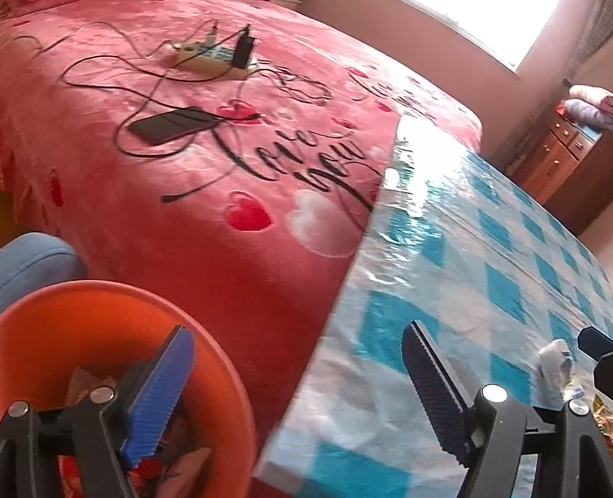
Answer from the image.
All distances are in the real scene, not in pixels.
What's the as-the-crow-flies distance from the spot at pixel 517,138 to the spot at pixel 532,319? 254.5 cm or so.
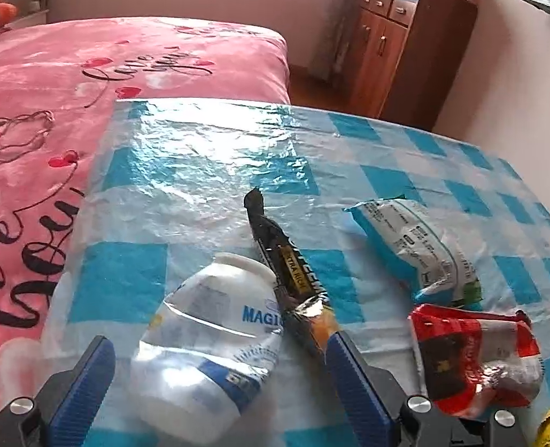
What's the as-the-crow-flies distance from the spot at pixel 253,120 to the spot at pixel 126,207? 18.0 cm or so.
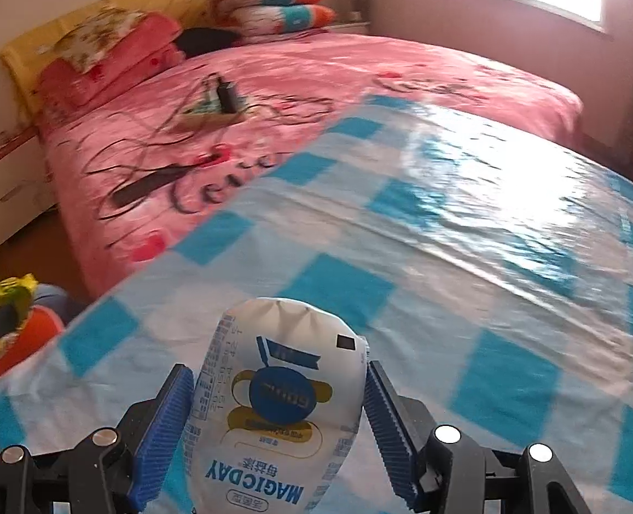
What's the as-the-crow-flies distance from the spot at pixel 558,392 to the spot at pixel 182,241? 27.3 cm or so.
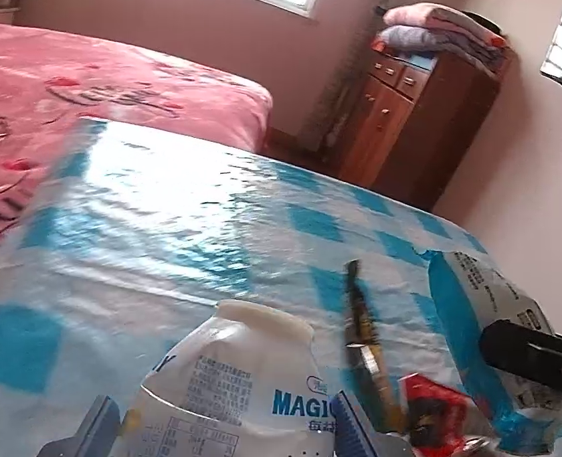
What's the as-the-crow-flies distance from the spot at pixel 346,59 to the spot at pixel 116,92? 193.5 cm or so.
